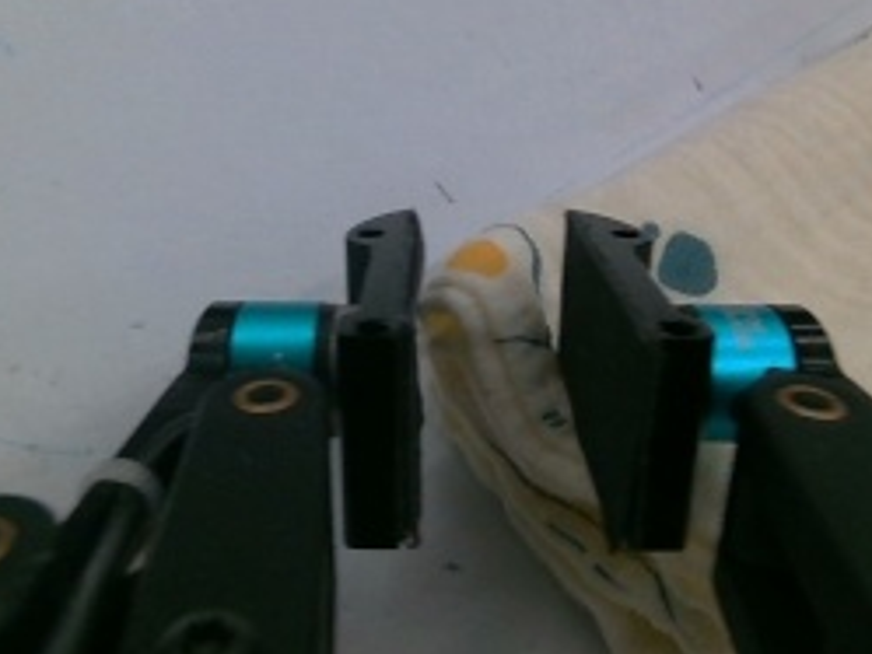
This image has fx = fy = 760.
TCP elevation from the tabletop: 2 cm.
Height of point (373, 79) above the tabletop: 0 cm.
